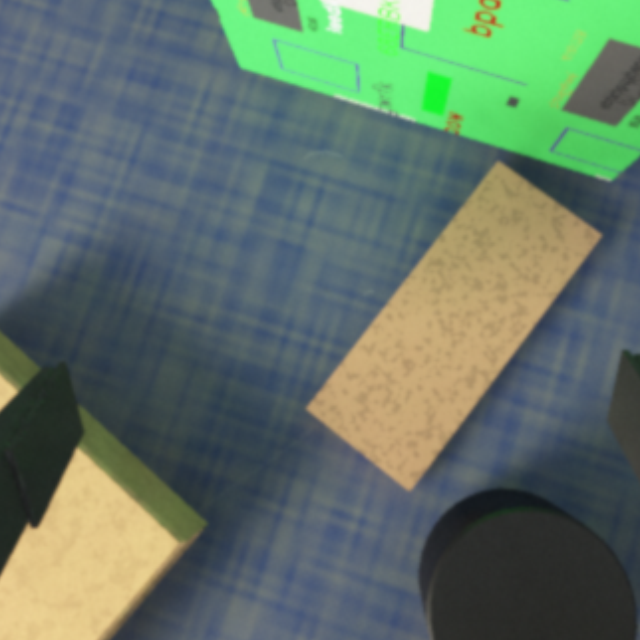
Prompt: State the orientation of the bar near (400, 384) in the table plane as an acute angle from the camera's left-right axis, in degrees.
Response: 52

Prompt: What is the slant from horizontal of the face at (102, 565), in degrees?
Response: 0

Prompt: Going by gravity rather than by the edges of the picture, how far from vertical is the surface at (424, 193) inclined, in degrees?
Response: 90

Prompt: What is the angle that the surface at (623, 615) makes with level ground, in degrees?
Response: 1

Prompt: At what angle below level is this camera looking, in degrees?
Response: 83

